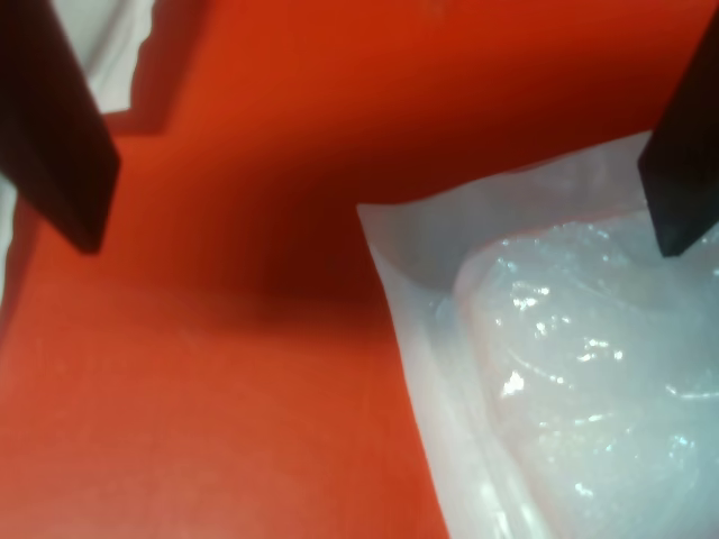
depth of point (211, 108) (cm)	16
range to point (331, 476) (cm)	11
sensor-to-point (74, 314) distance (cm)	13
point (408, 235) depth (cm)	14
point (317, 361) range from camera (cm)	13
point (253, 291) ↔ point (331, 476) distance (cm)	4
depth reading for point (253, 291) (cm)	13
